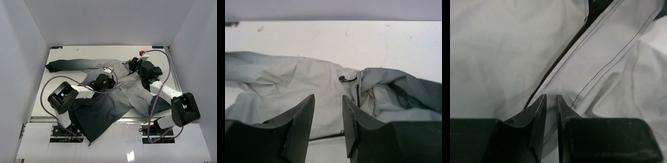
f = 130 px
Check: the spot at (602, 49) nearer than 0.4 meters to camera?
Yes.
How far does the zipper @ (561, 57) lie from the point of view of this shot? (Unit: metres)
About 0.181 meters.
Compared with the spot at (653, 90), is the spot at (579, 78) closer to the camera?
Yes.
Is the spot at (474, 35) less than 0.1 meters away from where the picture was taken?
No.
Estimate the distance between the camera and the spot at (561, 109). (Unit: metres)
About 0.098 meters.
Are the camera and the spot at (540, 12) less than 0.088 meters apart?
No.
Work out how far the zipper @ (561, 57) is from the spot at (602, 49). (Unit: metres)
About 0.054 meters.
